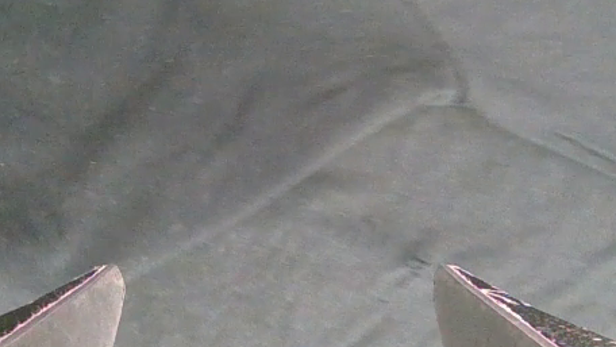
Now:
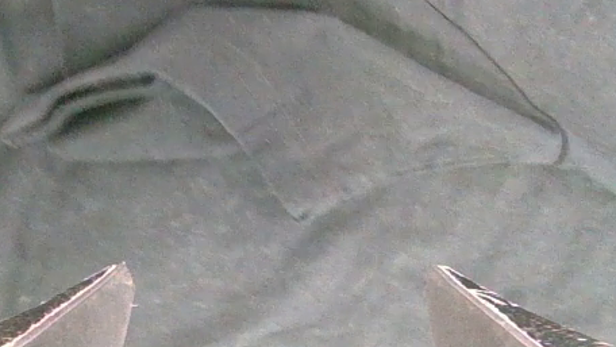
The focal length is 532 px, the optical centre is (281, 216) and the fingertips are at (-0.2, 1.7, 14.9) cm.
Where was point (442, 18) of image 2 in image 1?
out of view
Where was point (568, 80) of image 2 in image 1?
[473, 13]
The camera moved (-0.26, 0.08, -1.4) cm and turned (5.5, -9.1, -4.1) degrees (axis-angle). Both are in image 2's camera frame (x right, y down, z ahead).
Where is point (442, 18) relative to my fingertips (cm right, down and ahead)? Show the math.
In image 1: out of view, so can't triangulate
Estimated depth: about 20.5 cm
Right of the camera = (x - centre x) * depth / focal length = (442 - 281) * 20.5 / 532 = 6.2 cm
Down from the camera = (y - centre y) * depth / focal length = (18 - 216) * 20.5 / 532 = -7.6 cm
Offset = (right, down, depth) - fingertips = (6.2, -7.6, 20.5) - (-0.2, 1.7, 14.9) = (6.4, -9.3, 5.6) cm
Is that point where the fingertips would close? no
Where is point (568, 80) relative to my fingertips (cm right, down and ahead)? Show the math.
In image 1: (473, 13)
Lens distortion: small
Corrected for the turn = (473, 13) rotated by (-5.5, 9.1, 4.1) degrees = (581, 75)
Parallax in x = 581 - 568 = 13 px
Pixels from centre = 581 - 281 = 300 px
Depth = (focal length * move right - pixels from centre * move ahead) / parallax = (532 * (-0.26) - 300 * (-1.4)) / 13 = (-138.32 - (-420)) / 13 = 281.68 / 13 = 21.7 cm
Right of the camera = (x - centre x) * depth / focal length = (568 - 281) * 21.7 / 532 = 11.7 cm
Down from the camera = (y - centre y) * depth / focal length = (80 - 216) * 21.7 / 532 = -5.5 cm
Offset = (right, down, depth) - fingertips = (11.7, -5.5, 21.7) - (-0.2, 1.7, 14.9) = (11.9, -7.2, 6.8) cm
Is that point where the fingertips would close? no
